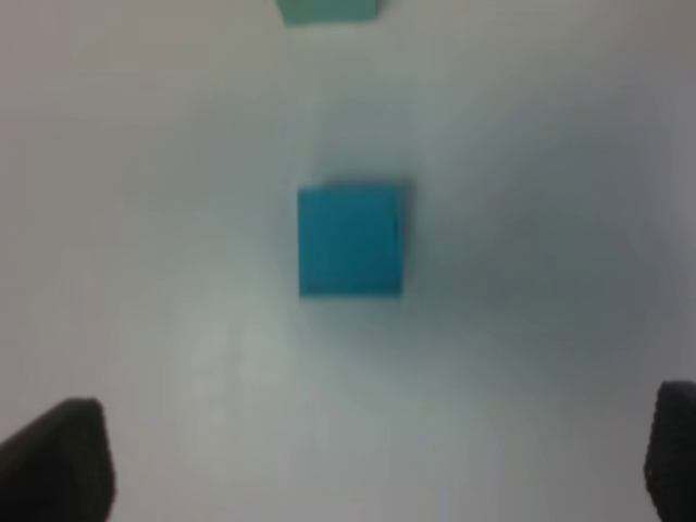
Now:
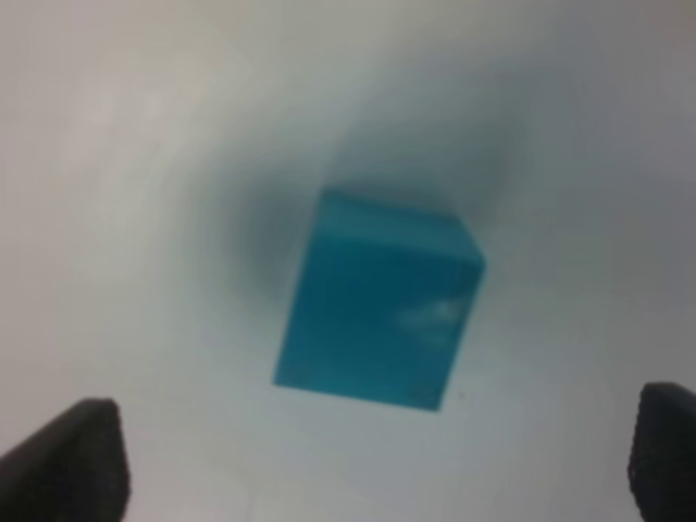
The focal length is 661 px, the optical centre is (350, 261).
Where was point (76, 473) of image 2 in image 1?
on the gripper
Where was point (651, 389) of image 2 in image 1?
on the gripper
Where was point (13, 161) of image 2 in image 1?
[99, 213]
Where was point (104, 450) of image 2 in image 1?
on the gripper
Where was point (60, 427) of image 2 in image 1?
on the gripper
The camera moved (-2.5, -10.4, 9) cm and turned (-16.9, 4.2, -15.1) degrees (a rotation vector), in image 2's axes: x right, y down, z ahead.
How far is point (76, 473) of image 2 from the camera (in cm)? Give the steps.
Match in image 1: it moves with the camera, so can't triangulate
Depth by eye ≈ 10.0 cm
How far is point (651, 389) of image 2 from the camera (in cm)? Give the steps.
Match in image 1: it moves with the camera, so can't triangulate
Depth by eye ≈ 11.2 cm
